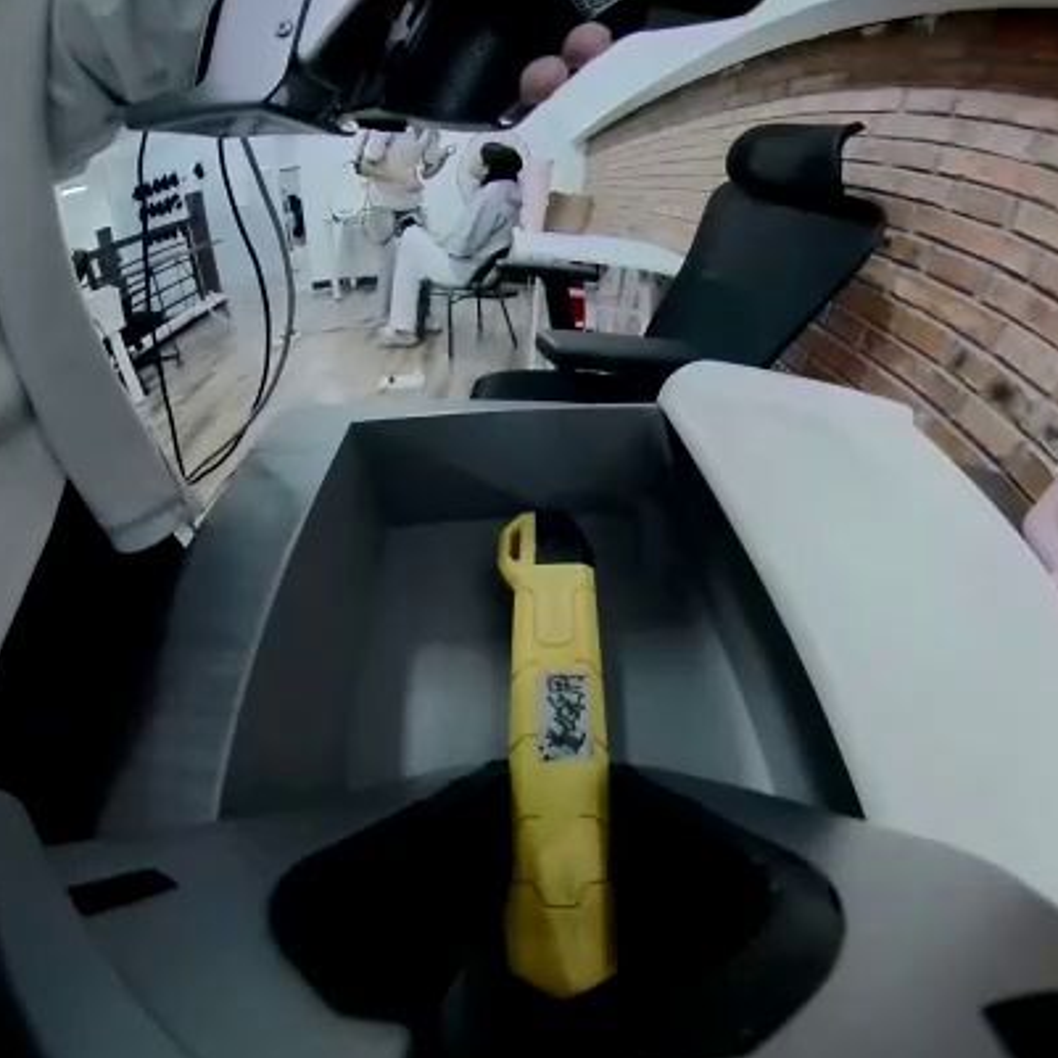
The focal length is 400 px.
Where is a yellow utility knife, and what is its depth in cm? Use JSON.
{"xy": [555, 790], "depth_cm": 10.0}
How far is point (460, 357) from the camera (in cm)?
207.5
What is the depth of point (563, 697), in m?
0.109
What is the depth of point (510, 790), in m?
0.099
